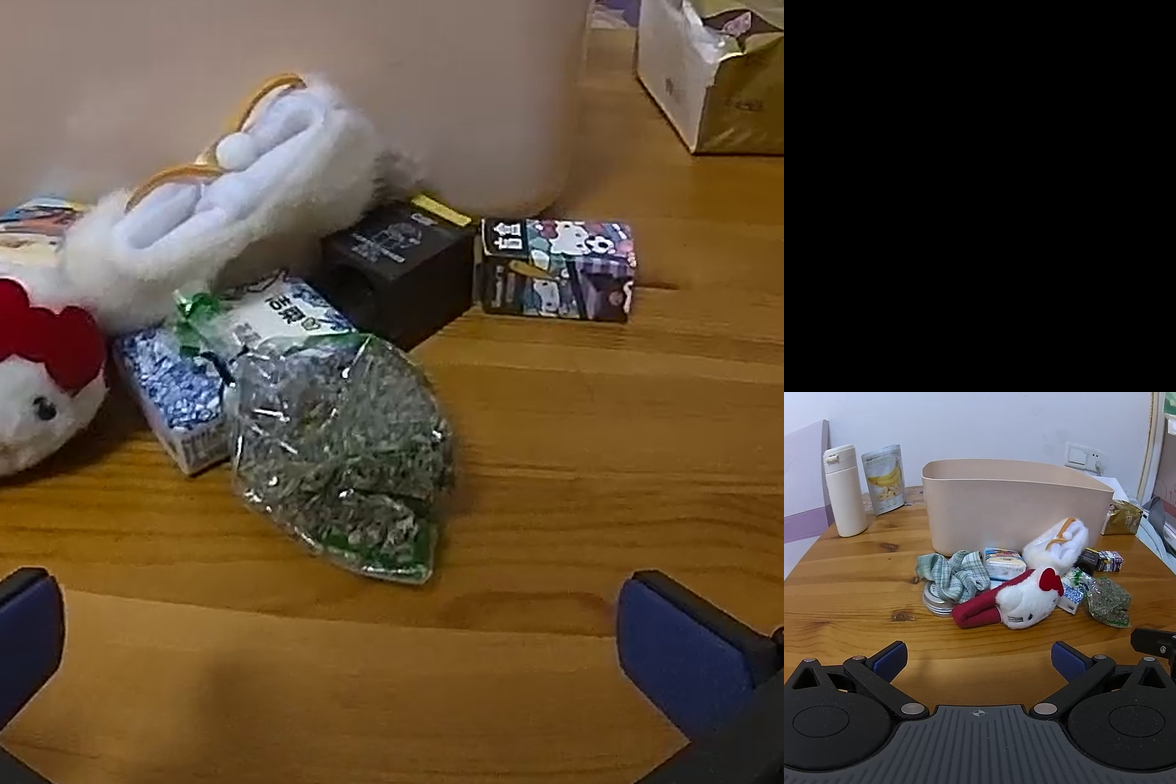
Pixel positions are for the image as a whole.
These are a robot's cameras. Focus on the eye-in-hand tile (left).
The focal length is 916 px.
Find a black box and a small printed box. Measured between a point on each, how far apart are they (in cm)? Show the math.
Black box: at (398, 268), depth ≈ 27.2 cm
Small printed box: at (556, 268), depth ≈ 29.0 cm
Offset in the image plane ≈ 5.3 cm
Depth offset = 29.0 - 27.2 = 1.8 cm
Distance = sqrt(offset in the image plane^2 + depth offset^2) = sqrt(5.3^2 + 1.8^2) = 5.6 cm
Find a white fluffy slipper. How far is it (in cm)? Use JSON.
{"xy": [238, 219], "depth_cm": 25.4}
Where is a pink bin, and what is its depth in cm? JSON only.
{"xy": [238, 35], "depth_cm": 27.8}
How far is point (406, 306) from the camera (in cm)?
27.9
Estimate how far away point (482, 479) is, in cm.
24.9
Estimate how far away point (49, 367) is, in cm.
22.9
